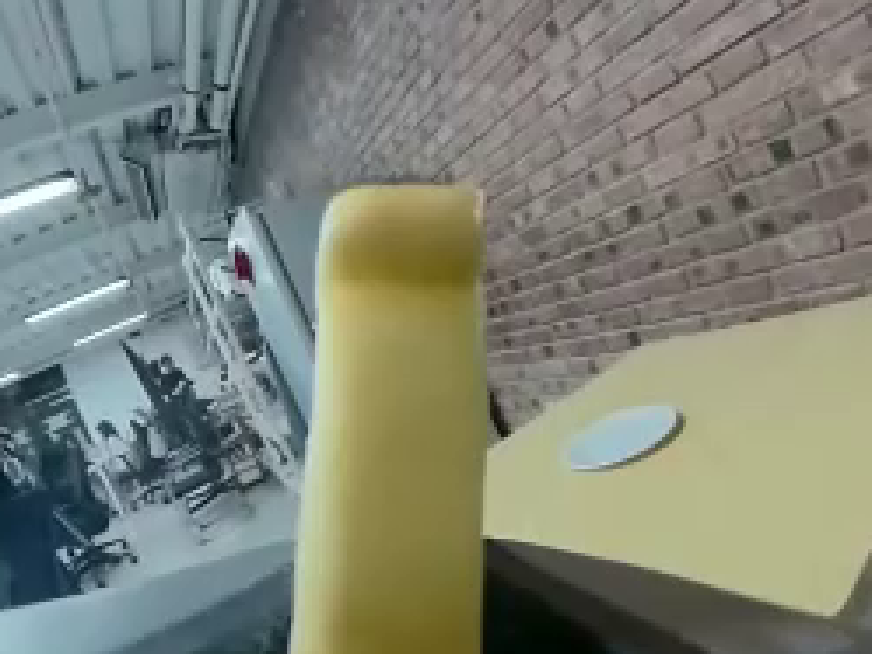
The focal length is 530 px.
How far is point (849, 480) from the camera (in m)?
0.333
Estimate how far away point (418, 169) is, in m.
1.926
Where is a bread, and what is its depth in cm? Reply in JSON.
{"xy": [379, 638], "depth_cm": 6.7}
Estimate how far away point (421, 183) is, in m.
1.936
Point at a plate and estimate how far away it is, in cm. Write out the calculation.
Pixel: (625, 438)
Edge pixels: (567, 460), (680, 412)
Apparent span = √((680 − 567)² + (460 − 412)²) = 123 px
Physical span ≈ 15.2 cm
Depth = focal length × physical span ÷ apparent span = 530 × 15.2 ÷ 123 = 65.5 cm
